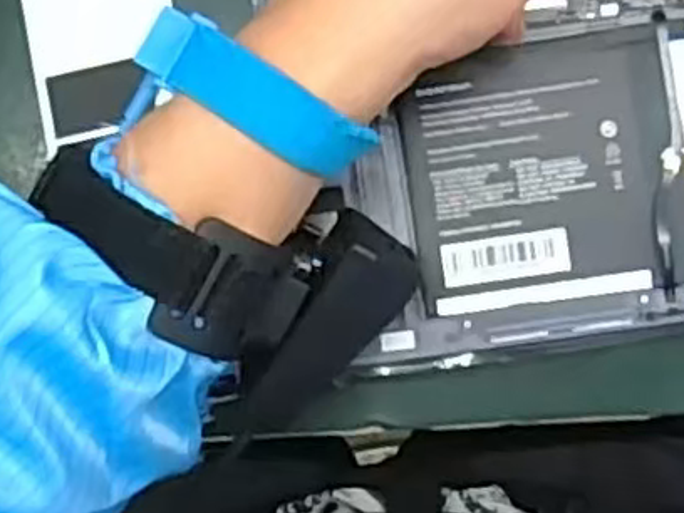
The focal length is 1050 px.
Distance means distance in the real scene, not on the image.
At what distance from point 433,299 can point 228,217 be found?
0.339ft

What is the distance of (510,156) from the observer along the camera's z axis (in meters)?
0.36

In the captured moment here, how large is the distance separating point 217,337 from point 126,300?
2.9 centimetres

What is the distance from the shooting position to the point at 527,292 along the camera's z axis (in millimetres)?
364

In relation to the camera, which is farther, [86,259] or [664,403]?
[664,403]

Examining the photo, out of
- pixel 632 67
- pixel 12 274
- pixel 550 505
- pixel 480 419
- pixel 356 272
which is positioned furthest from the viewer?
pixel 550 505

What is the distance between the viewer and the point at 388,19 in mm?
281

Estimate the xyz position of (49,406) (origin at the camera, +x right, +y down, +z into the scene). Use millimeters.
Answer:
(-75, 38, 282)

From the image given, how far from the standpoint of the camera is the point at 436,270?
0.37 meters

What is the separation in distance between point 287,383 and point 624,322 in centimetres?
11.7

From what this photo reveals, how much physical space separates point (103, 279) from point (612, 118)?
18.4 centimetres

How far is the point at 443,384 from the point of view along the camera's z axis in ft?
1.29

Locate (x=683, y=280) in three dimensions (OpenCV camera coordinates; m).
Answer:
(0.117, 0.008, 0.357)

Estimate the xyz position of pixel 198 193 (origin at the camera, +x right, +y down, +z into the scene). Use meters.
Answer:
(-0.038, -0.017, 0.285)

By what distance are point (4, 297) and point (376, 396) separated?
0.17 m

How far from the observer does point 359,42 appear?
0.28m

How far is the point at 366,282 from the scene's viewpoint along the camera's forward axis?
1.056ft

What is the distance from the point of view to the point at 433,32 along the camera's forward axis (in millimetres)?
288

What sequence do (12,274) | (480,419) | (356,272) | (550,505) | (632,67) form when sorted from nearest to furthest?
(12,274) → (356,272) → (632,67) → (480,419) → (550,505)

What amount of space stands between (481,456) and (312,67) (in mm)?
324

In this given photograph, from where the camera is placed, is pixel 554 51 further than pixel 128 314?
Yes

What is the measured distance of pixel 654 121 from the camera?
0.36 m

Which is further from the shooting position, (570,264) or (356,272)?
(570,264)
